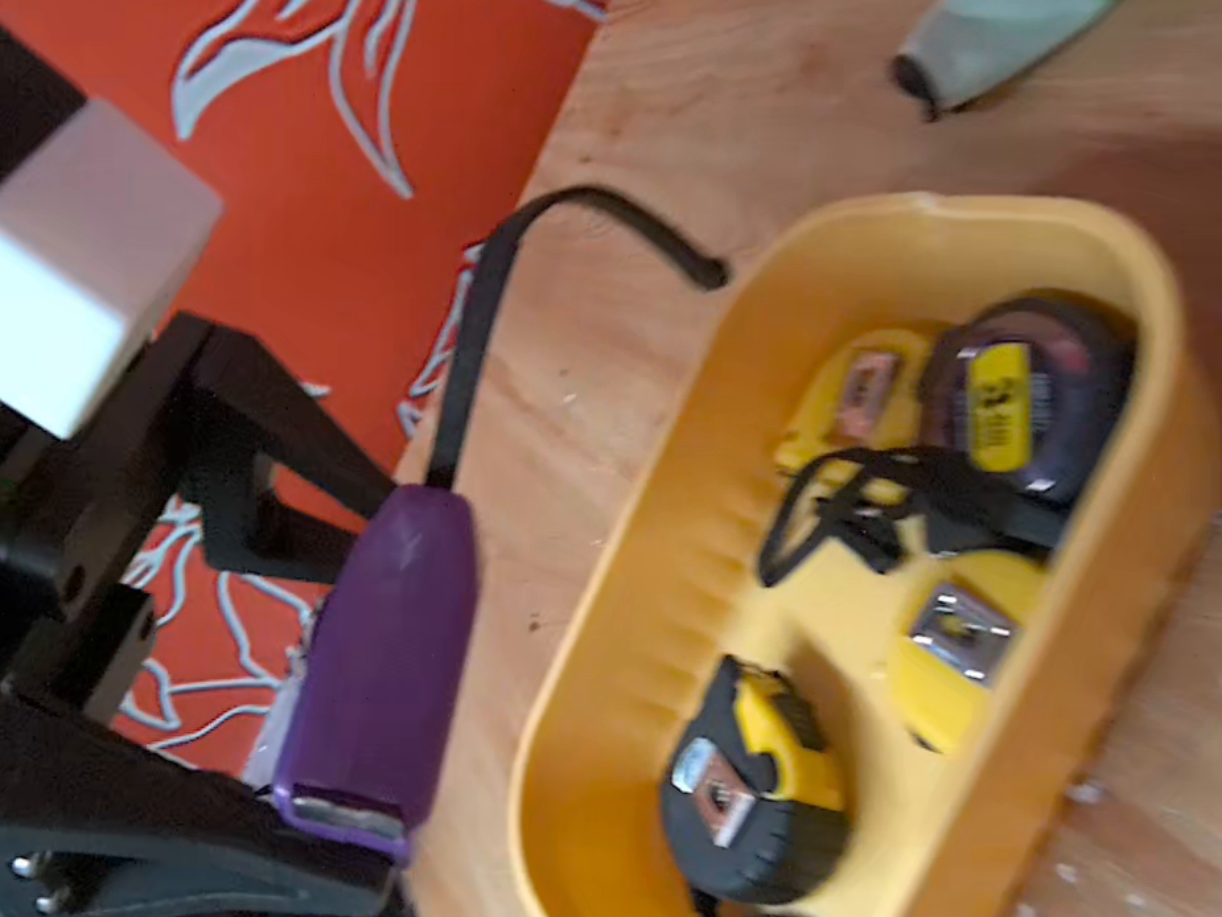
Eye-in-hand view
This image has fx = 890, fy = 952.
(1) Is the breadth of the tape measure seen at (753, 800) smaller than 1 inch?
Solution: no
